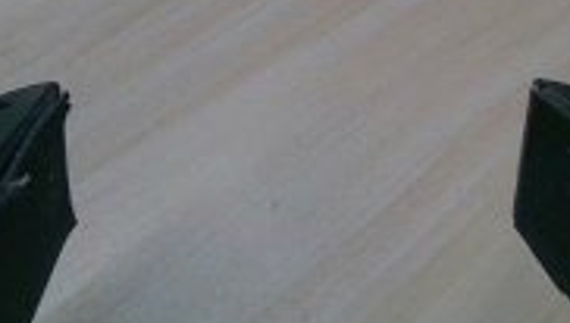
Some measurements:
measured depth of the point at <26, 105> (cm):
9
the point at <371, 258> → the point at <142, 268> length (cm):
5
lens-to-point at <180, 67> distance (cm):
17
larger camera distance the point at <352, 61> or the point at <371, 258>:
point at <352, 61>
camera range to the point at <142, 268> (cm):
14
